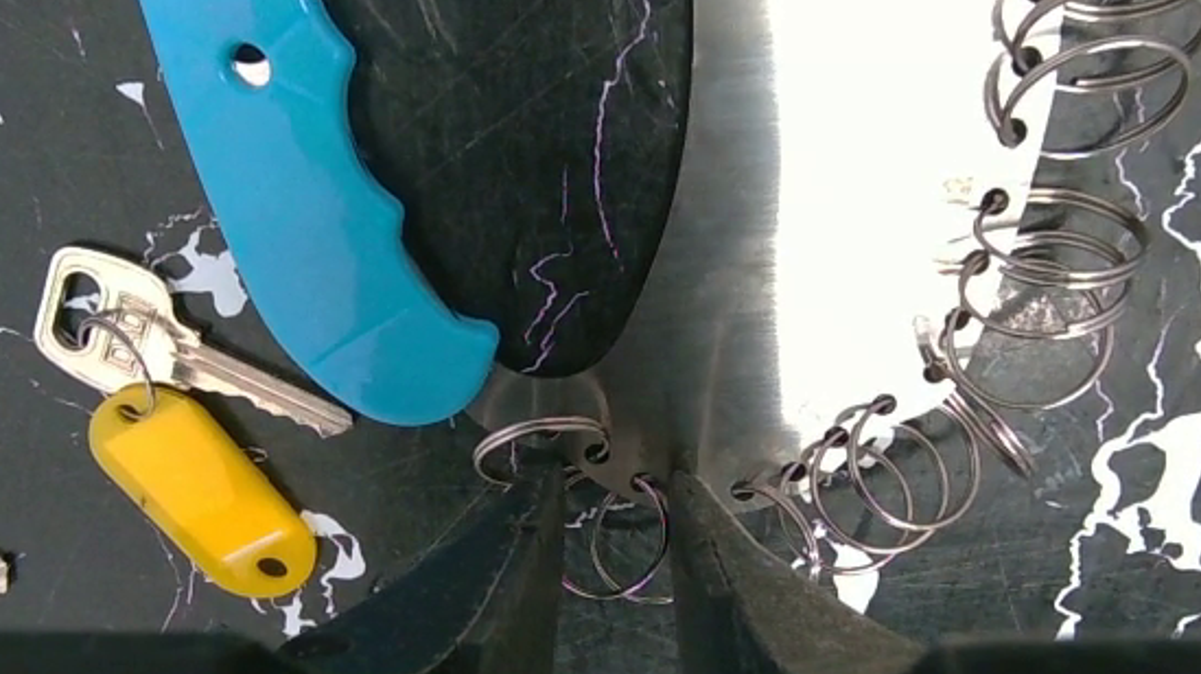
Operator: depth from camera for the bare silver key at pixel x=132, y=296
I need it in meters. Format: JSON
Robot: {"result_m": 0.139}
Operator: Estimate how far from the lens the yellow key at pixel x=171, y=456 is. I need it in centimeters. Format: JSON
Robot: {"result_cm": 14.9}
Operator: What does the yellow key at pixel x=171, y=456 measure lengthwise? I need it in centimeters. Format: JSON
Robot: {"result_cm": 4.9}
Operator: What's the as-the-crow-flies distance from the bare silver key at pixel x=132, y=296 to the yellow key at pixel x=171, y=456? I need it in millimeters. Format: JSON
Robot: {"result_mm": 29}
